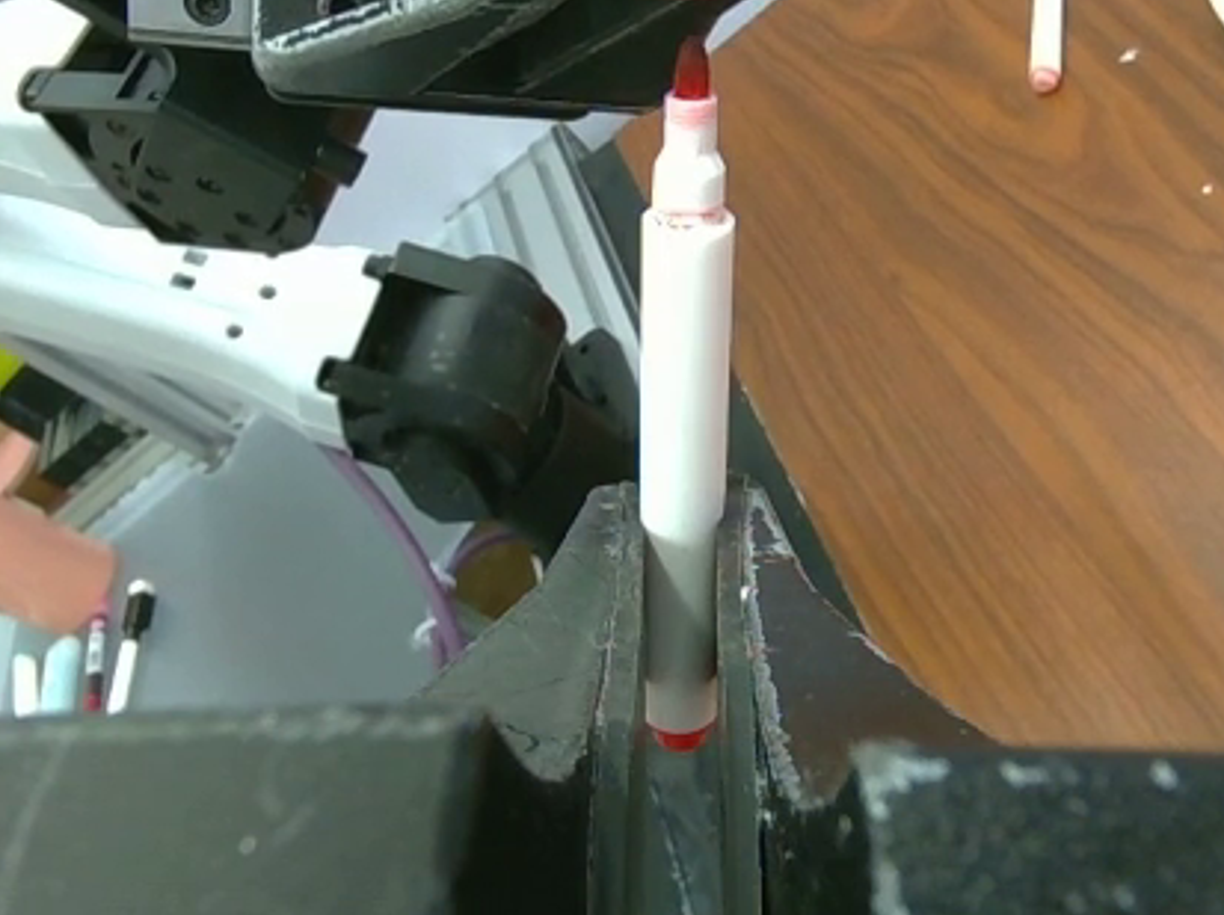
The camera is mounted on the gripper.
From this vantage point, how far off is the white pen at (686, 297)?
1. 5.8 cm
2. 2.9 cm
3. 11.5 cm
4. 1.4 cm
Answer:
3
